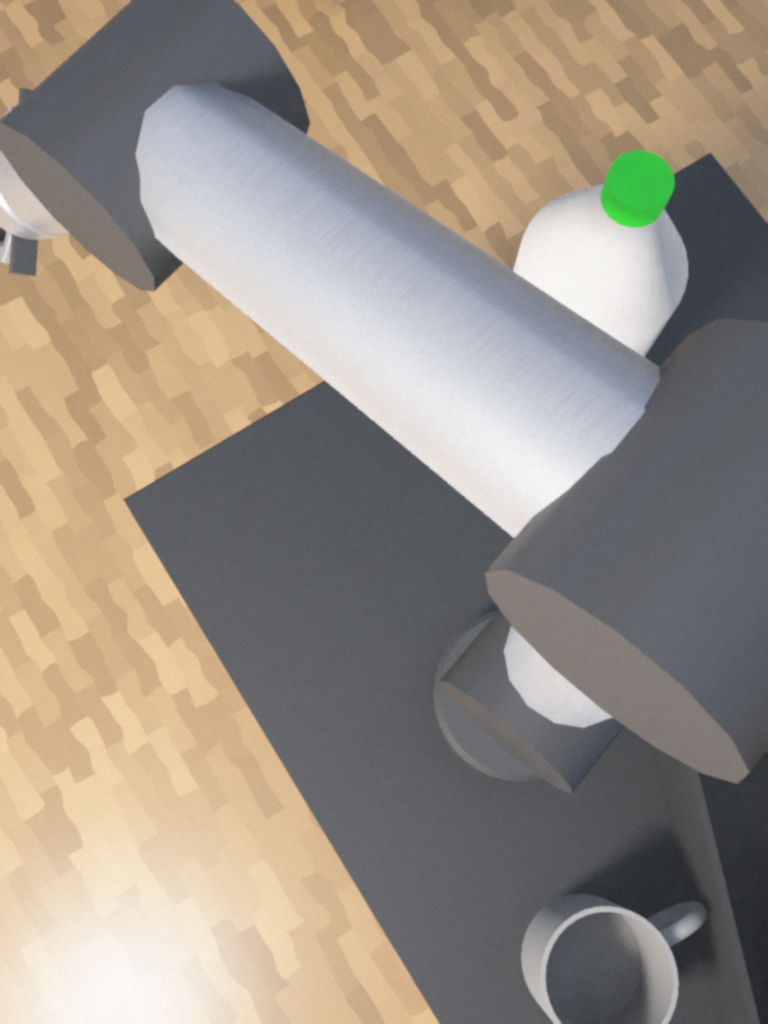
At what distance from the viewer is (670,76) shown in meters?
1.581

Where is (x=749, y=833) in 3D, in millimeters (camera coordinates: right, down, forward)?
(241, 212, 708)

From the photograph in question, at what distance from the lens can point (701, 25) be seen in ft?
5.260

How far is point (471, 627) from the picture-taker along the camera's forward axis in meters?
0.708

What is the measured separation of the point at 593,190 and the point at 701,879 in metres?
0.419

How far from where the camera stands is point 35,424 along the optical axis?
1431 mm

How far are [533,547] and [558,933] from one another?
0.425 m

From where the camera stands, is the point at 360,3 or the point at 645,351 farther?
the point at 360,3

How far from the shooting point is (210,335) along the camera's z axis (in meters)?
1.467

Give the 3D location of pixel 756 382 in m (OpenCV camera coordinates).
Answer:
(0.093, -0.032, 0.269)

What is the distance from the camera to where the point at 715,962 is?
2.169 ft

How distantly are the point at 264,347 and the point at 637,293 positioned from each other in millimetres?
988

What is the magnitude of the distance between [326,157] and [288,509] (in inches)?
16.25

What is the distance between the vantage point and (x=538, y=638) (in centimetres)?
31.0

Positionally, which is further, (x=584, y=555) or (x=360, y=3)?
(x=360, y=3)

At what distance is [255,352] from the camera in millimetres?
1461

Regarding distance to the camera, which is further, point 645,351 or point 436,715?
point 436,715
